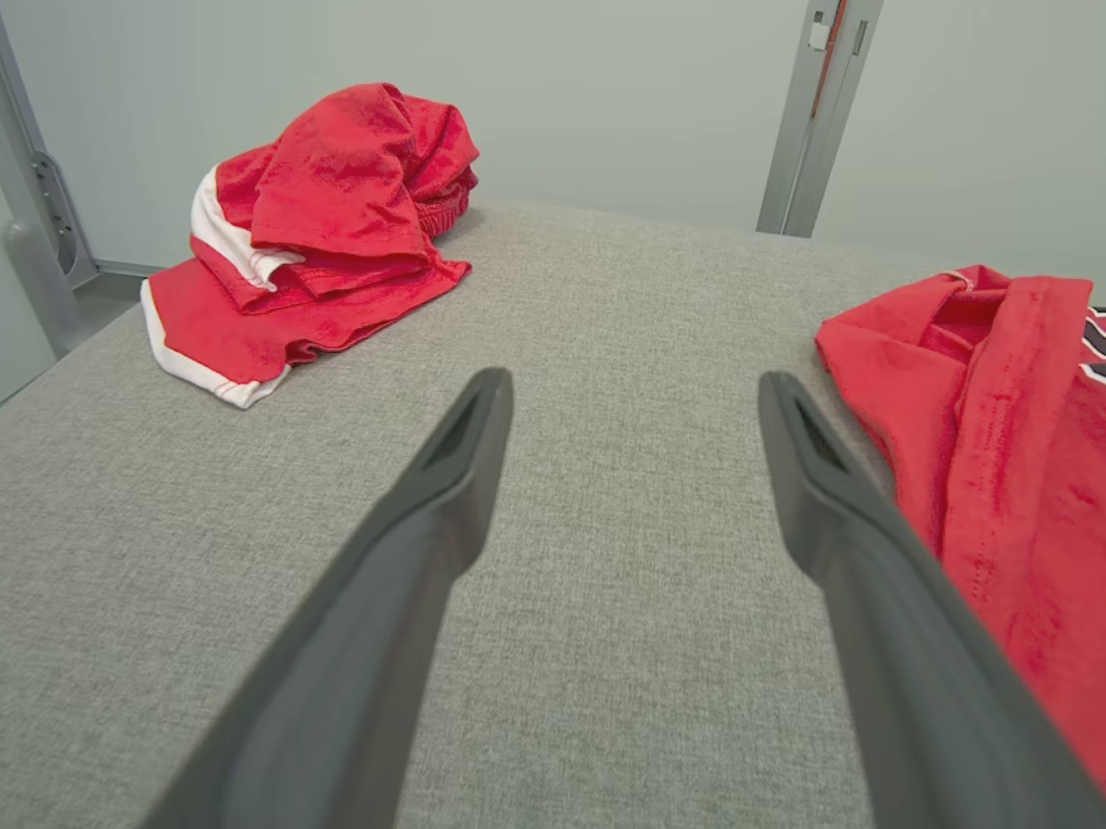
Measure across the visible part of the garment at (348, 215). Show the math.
Physical size ≈ 21.4 cm
Edges: (148, 332), (472, 144)
Size in the image = √((472 - 148)² + (332 - 144)²) = 375 px
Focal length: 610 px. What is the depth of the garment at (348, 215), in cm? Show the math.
Depth = focal length · physical size / size in the image = 610 · 21.4 / 375 = 34.8 cm
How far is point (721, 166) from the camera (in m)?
0.756
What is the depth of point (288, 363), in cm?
27.9
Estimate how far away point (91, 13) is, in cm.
72.3
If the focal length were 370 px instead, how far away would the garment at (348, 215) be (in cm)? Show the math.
Depth = focal length · physical size / size in the image = 370 · 21.4 / 375 = 21.1 cm
